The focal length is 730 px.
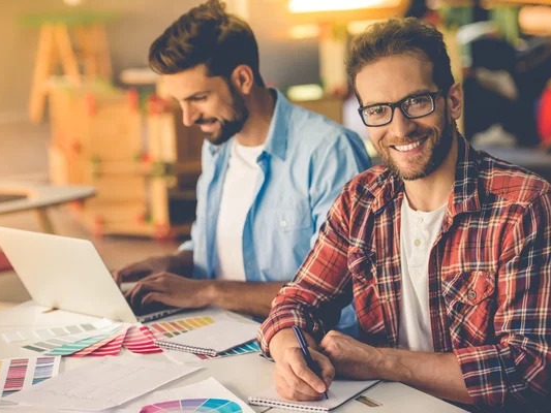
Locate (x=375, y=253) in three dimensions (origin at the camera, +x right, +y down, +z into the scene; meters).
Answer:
(0.20, 0.10, 1.48)

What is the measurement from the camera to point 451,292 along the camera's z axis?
4.51 feet

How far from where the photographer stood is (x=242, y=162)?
2232 millimetres

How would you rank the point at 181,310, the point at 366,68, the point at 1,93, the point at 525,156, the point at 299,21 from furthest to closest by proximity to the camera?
the point at 1,93, the point at 525,156, the point at 299,21, the point at 181,310, the point at 366,68

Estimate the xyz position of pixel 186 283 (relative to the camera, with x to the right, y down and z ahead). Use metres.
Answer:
(-0.22, 0.19, 1.78)

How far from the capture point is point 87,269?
1.60m

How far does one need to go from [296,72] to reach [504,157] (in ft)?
8.64

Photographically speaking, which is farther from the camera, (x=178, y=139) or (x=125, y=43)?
(x=125, y=43)

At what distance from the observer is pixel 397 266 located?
146cm

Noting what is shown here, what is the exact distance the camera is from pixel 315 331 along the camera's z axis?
1485 mm

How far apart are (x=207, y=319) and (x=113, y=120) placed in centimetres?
392

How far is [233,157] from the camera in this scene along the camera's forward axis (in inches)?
89.0

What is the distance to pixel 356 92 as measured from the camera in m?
1.49

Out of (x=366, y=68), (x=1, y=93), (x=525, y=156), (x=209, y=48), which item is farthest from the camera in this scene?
(x=1, y=93)

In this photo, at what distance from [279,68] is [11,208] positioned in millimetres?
2627

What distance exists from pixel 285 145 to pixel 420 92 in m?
0.73

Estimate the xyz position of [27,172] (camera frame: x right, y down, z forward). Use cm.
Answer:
(-275, -37, 806)

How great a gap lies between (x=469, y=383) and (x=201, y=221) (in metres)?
1.17

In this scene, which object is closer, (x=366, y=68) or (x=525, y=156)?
(x=366, y=68)

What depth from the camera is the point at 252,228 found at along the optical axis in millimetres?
2090

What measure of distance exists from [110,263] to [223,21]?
2.94 m

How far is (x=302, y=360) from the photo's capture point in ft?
4.16

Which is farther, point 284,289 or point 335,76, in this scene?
point 335,76
